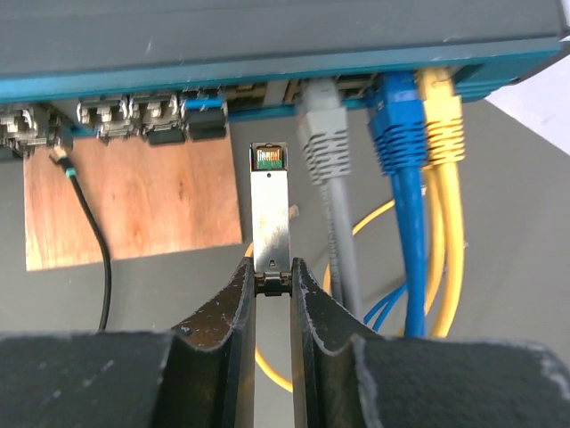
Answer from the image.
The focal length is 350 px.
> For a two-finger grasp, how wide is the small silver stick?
approximately 1.4 centimetres
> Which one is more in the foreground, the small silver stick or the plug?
the small silver stick
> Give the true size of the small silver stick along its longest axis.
approximately 4.8 centimetres
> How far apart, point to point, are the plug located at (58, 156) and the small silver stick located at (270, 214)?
approximately 34.8 centimetres
